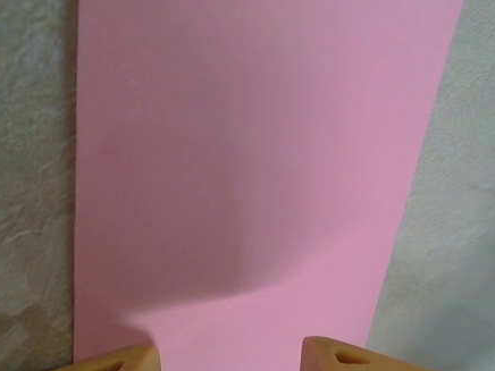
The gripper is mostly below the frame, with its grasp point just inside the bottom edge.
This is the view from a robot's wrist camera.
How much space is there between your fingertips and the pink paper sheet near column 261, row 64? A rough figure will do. 0.06 m
